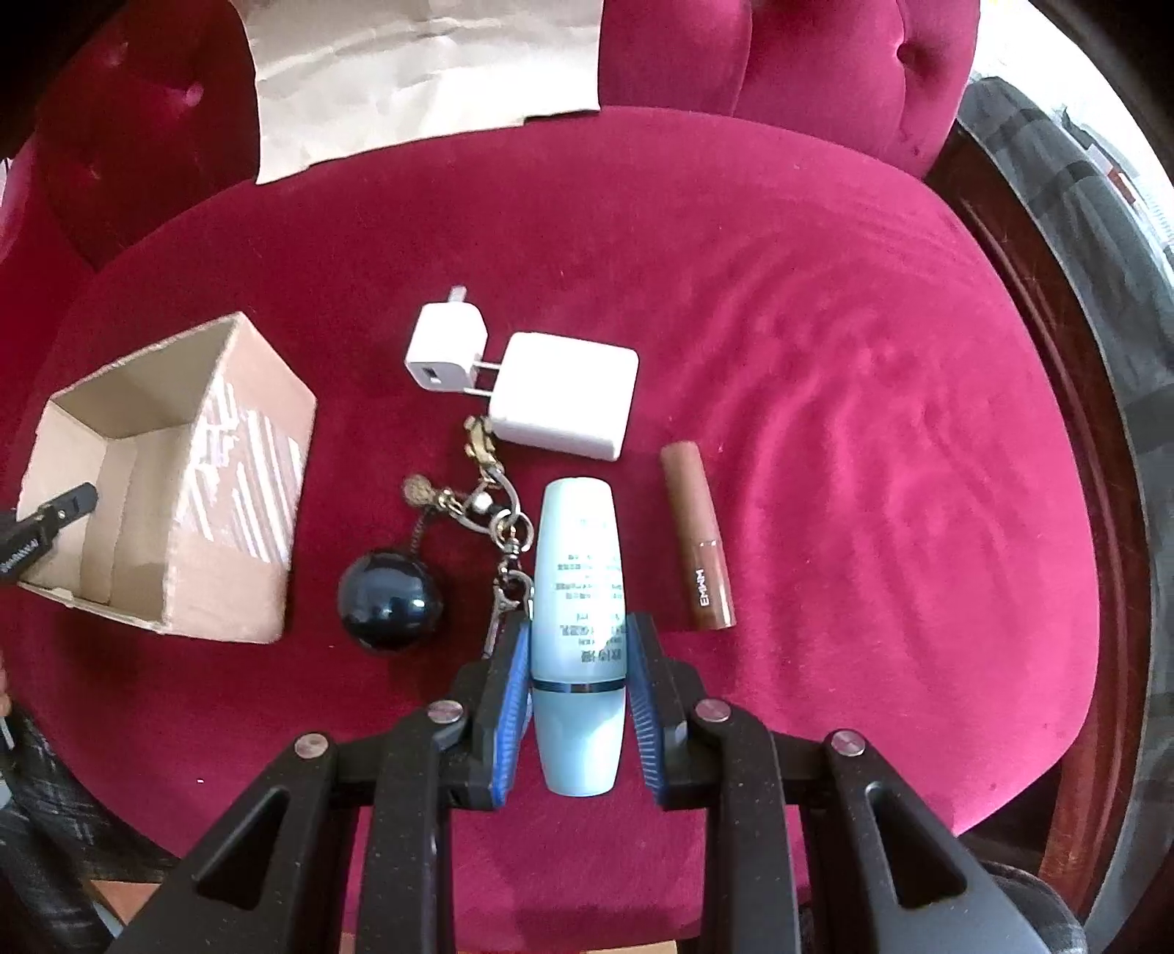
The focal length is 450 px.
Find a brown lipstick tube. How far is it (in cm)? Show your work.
Location: (703, 558)
Edge pixels: (679, 443), (716, 630)
Size in the image = sqrt((716 - 679)^2 + (630 - 443)^2) = 191 px
True size: about 7.2 cm
Depth = focal length * true size / size in the image = 450 * 7.2 / 191 = 17.0 cm
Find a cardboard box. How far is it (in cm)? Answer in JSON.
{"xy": [234, 445], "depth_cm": 12.4}
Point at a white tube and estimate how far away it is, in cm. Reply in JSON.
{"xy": [577, 634], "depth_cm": 11.0}
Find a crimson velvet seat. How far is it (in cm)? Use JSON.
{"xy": [817, 323], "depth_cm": 20.6}
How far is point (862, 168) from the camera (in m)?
0.266
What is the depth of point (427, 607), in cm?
13.6
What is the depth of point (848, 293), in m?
0.213
